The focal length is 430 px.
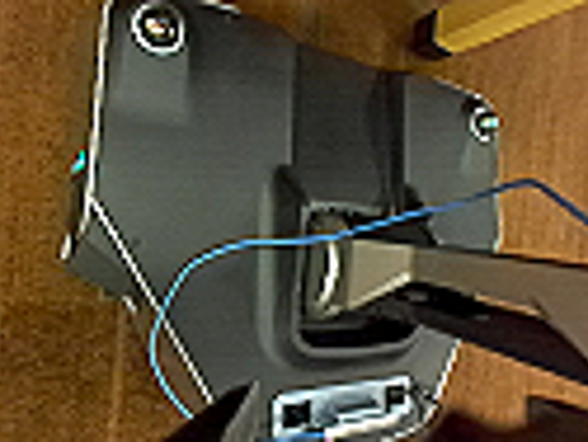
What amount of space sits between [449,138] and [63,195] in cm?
63.2

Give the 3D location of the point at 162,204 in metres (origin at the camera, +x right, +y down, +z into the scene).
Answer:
(-0.142, -0.018, 0.471)

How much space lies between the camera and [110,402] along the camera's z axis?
2.462ft

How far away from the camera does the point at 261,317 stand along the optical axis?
50.3 centimetres

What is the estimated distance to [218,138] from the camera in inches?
19.83

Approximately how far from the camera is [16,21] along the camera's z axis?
666mm

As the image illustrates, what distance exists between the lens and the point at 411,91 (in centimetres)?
65.5

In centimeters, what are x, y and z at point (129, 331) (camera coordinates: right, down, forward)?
(-28.5, 19.2, 75.6)

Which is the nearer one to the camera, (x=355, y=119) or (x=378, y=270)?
(x=378, y=270)

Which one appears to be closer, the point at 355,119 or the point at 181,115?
the point at 181,115

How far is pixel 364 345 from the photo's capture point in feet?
1.807

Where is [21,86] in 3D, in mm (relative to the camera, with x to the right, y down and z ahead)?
(-416, -205, 673)

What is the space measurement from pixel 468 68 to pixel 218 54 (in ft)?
2.712

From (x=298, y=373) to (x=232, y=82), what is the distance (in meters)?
0.363

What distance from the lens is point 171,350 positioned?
1.559 ft

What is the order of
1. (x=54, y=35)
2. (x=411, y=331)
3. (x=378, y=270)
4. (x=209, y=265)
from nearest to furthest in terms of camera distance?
(x=378, y=270) → (x=209, y=265) → (x=411, y=331) → (x=54, y=35)

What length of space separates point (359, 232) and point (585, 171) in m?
1.275

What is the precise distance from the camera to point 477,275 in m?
0.333

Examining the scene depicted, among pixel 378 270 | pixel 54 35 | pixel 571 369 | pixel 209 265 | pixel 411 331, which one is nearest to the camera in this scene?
pixel 571 369

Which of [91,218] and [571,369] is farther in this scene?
[91,218]

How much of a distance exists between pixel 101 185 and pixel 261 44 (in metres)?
0.258

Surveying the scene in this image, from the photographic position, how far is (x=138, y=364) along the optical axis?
766 mm

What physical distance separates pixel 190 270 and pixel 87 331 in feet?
1.206
